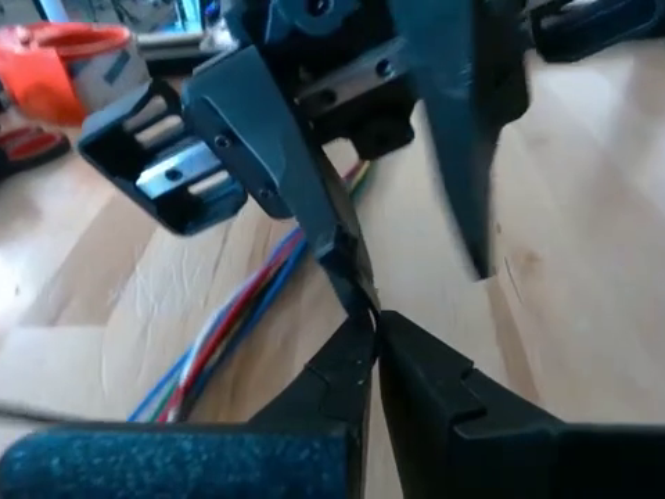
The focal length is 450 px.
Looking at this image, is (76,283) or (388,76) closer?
(388,76)

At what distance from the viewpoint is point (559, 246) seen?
8.46 inches

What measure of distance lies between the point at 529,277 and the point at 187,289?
0.517ft

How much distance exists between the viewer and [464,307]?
0.625 ft

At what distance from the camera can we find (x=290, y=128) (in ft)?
0.390

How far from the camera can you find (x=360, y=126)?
0.164 meters

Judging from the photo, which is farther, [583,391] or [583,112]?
[583,112]

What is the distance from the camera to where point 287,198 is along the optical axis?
10.9 cm

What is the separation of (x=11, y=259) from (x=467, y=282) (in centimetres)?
24.0

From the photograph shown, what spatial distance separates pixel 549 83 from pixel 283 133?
0.323m

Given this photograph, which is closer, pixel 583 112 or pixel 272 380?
pixel 272 380

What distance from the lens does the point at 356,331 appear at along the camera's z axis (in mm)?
90

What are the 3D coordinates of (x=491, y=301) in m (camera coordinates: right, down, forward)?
(0.068, 0.022, 0.191)

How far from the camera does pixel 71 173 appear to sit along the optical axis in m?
0.315

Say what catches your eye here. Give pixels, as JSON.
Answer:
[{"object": "cables", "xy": [237, 312]}]

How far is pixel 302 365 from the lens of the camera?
17.5 centimetres

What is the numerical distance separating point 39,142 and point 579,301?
37.2 centimetres

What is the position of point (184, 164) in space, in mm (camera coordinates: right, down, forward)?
(-52, -30, 158)
